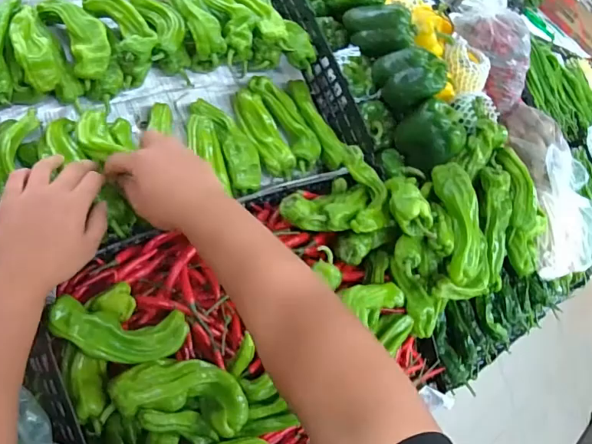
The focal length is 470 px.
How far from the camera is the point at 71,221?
1.288 ft

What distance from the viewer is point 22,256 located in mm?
353

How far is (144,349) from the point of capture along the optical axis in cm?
41.8

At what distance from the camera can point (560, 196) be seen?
0.79m

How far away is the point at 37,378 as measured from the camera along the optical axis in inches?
16.05

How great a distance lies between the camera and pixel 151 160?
16.89 inches

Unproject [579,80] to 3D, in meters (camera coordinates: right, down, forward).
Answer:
(1.048, -0.565, 1.453)

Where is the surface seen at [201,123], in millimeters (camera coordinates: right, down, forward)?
(-120, -134, 615)

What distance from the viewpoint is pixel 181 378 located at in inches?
17.06

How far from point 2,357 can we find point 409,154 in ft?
2.00

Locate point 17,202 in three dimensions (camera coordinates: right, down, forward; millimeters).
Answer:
(-248, -28, 378)

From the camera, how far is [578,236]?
806 millimetres

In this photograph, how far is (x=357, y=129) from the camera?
0.71 meters
